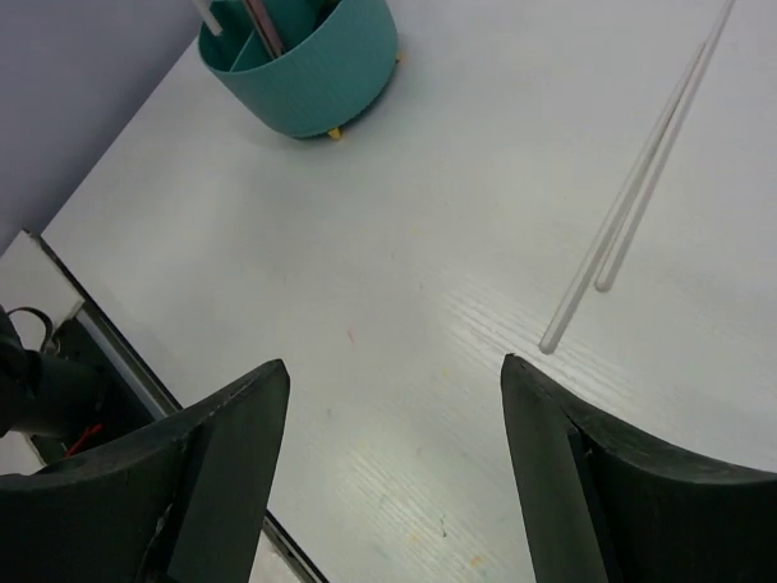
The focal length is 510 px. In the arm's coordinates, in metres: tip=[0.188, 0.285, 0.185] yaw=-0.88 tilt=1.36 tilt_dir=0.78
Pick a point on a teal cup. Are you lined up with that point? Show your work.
Teal cup: pixel (336, 65)
Going straight down, the gripper lands at: (518, 459)
Gap right in the image ≈ -0.086 m
Gap up in the image ≈ 0.273 m
Image right, in the arm's axes = (cos(yaw), sin(yaw)) = (cos(-0.88), sin(-0.88)) = (0.637, -0.771)
Image up, in the arm's axes = (-sin(yaw), cos(yaw)) = (0.771, 0.637)
Move = gap right * image right + gap up * image up = -0.086 * (0.637, -0.771) + 0.273 * (0.771, 0.637) = (0.156, 0.240) m
New position = tip + move = (0.188, 0.285) + (0.156, 0.240) = (0.344, 0.525) m
Length of the move = sqrt(0.156^2 + 0.240^2) = 0.286 m
Lined up (within 0.02 m)? 0.286 >= 0.02, so no
